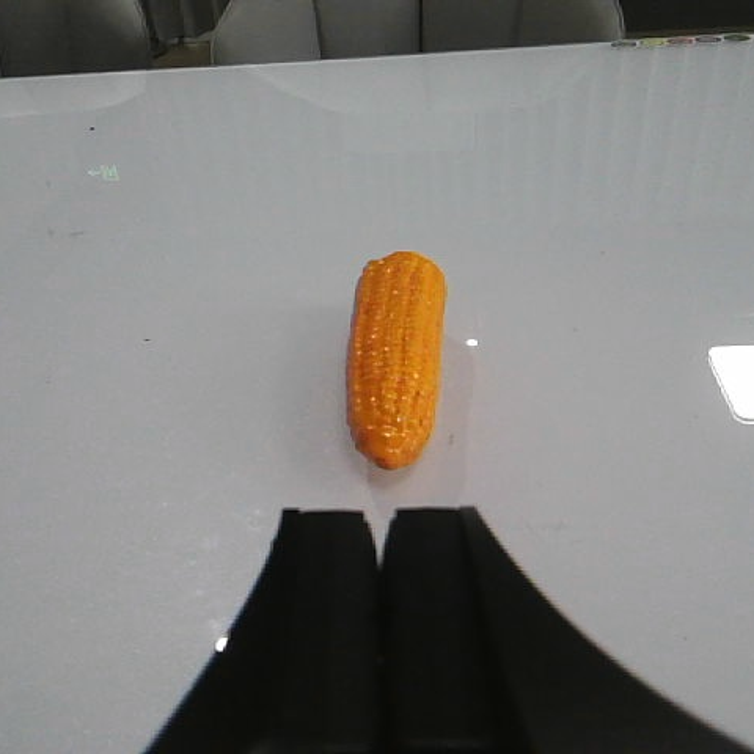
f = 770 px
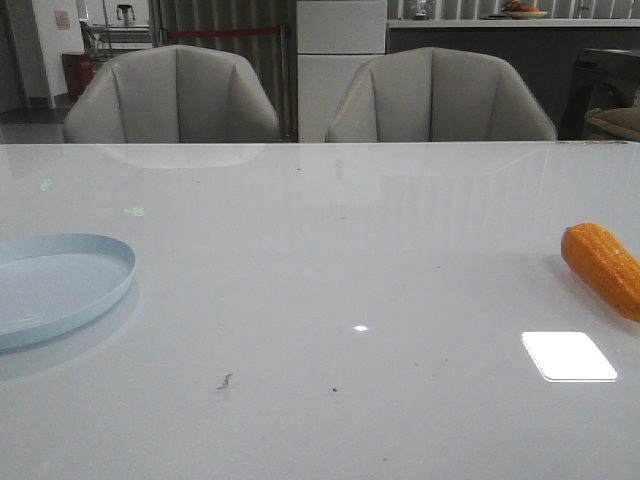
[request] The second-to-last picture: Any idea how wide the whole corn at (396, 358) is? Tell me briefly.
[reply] About 1.7 inches, judging by the image.
